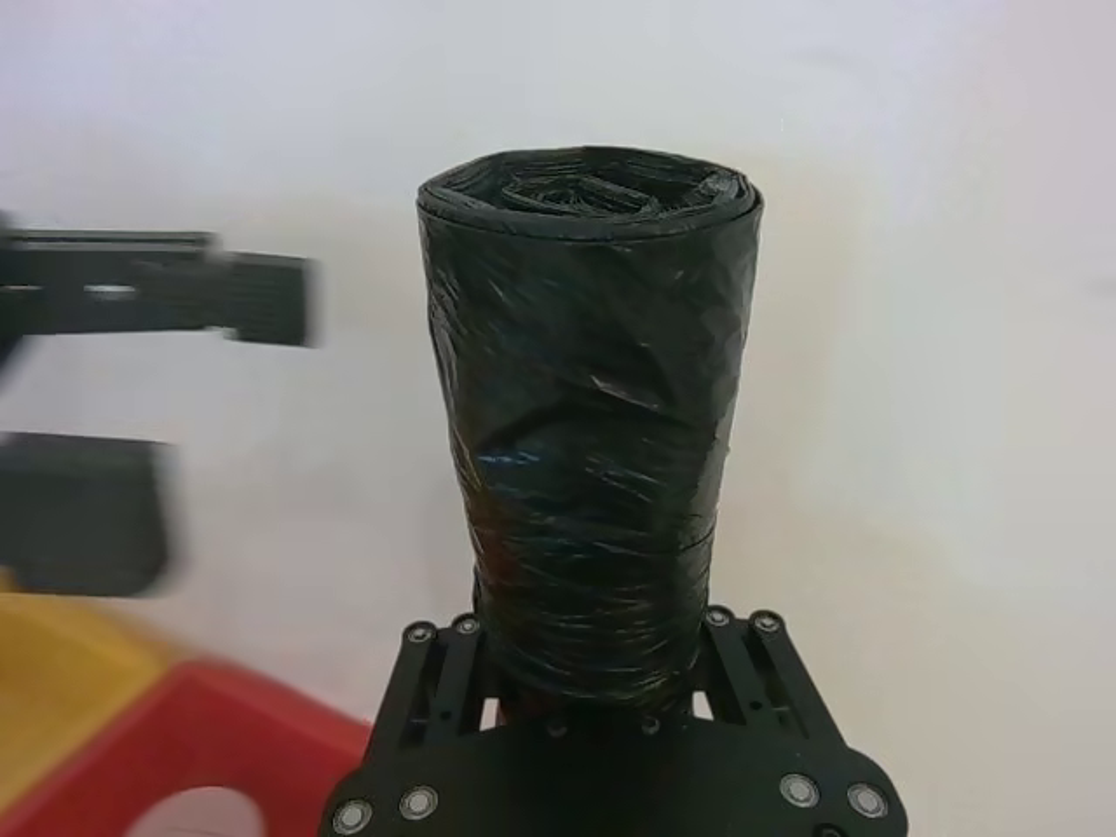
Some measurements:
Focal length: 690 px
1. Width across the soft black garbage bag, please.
4.2 centimeters
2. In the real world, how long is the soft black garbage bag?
9.5 centimeters
